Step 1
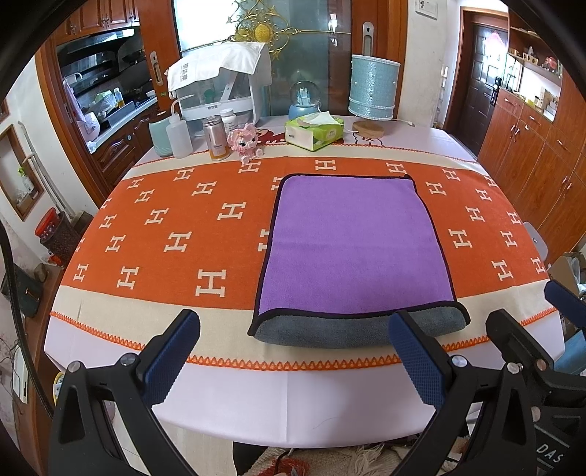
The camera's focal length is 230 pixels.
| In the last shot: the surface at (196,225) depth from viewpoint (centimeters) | 38.9 |
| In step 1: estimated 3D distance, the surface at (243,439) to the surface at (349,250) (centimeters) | 29.9 |
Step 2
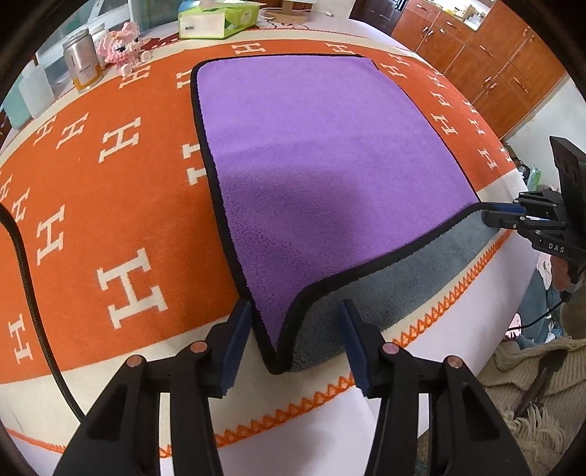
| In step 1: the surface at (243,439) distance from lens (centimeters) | 18.4 |
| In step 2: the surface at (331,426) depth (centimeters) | 11.6 |
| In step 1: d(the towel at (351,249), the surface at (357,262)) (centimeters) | 2.3 |
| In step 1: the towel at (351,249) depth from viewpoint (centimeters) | 33.4 |
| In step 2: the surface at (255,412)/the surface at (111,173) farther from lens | surface at (111,173) |
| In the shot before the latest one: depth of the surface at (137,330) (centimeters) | 26.5 |
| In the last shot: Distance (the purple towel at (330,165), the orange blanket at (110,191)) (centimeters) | 18.5 |
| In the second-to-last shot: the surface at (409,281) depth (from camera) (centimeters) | 29.5 |
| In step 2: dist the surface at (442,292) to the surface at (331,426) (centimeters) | 14.1 |
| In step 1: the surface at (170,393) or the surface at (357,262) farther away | surface at (357,262) |
